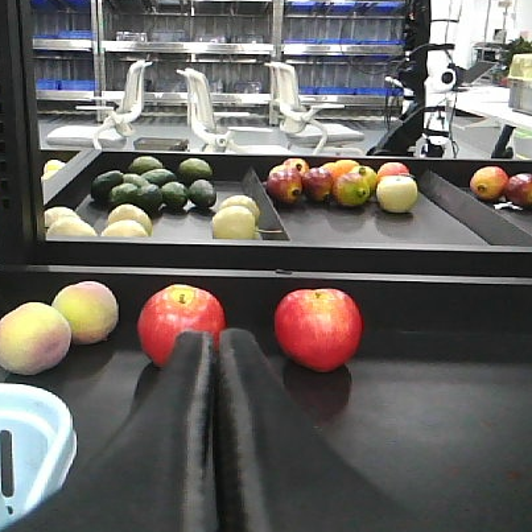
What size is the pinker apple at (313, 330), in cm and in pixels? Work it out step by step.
True span ~ 9.5 cm
Opposite edges: (275, 330), (362, 330)
Span in pixels = 362 - 275 = 87 px
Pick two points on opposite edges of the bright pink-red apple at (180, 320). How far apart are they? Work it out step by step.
True span ~ 9.5 cm
Opposite edges: (139, 337), (220, 304)
Span in pixels = sqrt((220 - 139)**2 + (337 - 304)**2) = 87 px
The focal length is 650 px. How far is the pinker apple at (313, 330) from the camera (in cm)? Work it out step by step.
Distance from the camera = focal length * true span / span in pixels = 650 * 9.5 / 87 = 71.0 cm
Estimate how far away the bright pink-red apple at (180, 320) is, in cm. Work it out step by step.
Distance from the camera = focal length * true span / span in pixels = 650 * 9.5 / 87 = 71.0 cm
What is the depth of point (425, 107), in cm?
227.5
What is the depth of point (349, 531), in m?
0.062
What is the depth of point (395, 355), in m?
0.769
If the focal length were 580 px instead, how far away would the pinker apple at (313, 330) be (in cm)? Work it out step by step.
Distance from the camera = focal length * true span / span in pixels = 580 * 9.5 / 87 = 63.3 cm
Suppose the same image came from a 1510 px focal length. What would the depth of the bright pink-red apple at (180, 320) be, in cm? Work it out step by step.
Distance from the camera = focal length * true span / span in pixels = 1510 * 9.5 / 87 = 164.9 cm
